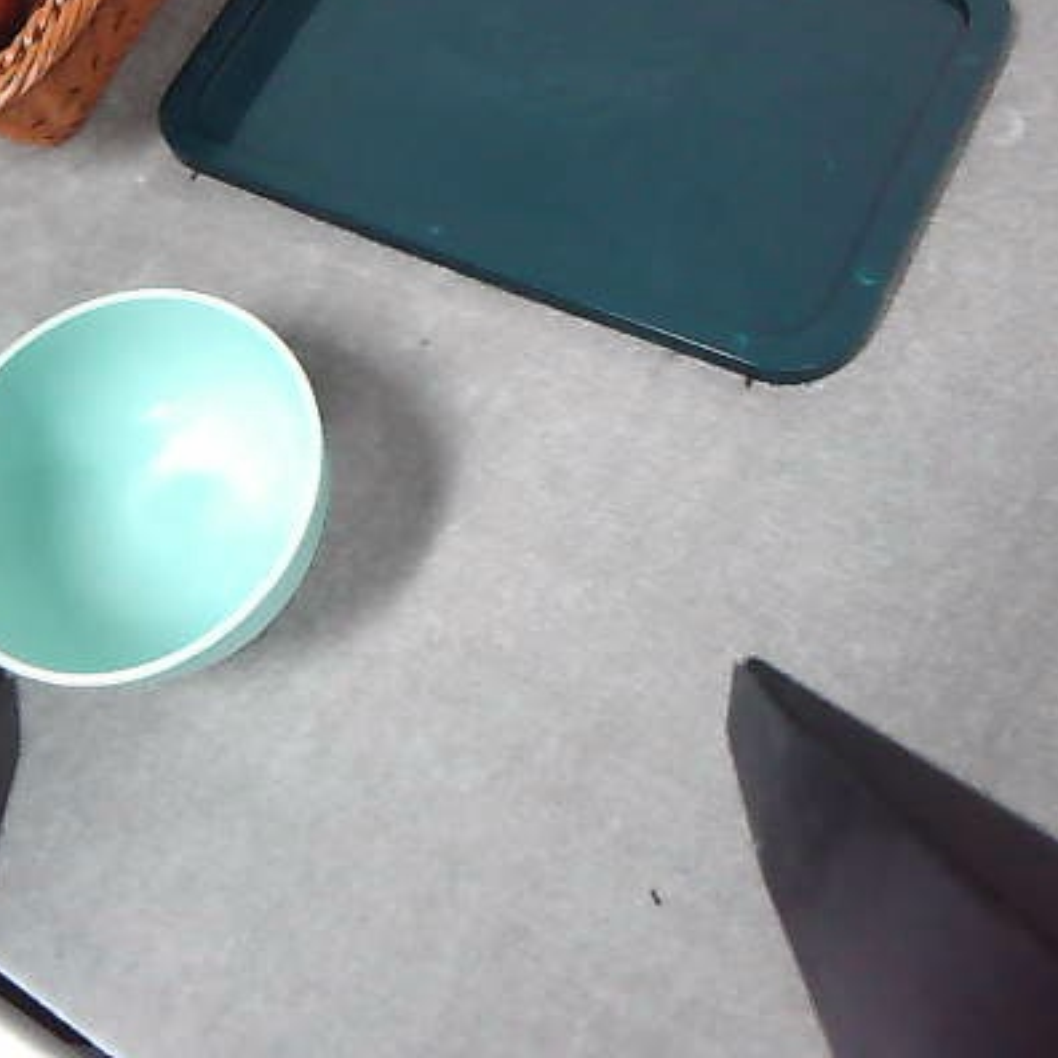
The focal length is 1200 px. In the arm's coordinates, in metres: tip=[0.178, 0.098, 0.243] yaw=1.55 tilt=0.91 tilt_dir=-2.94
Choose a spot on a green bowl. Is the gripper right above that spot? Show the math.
Green bowl: at (124, 487)
Where the gripper would land: (609, 933)
Offset right in the image ~ -0.145 m
Offset up in the image ~ 0.137 m
Image right, in the arm's axes = (cos(yaw), sin(yaw)) = (cos(1.55), sin(1.55)) = (0.021, 1.000)
Image up, in the arm's axes = (-sin(yaw), cos(yaw)) = (-1.000, 0.021)
Move = offset right * image right + offset up * image up = -0.145 * (0.021, 1.000) + 0.137 * (-1.000, 0.021) = (-0.140, -0.142) m
Goal = tip + move = (0.178, 0.098) + (-0.140, -0.142) = (0.038, -0.044) m
Distance to move = sqrt((-0.140)**2 + (-0.142)**2) = 0.199 m
Lined up (within 0.02 m)? 0.199 >= 0.02, so no
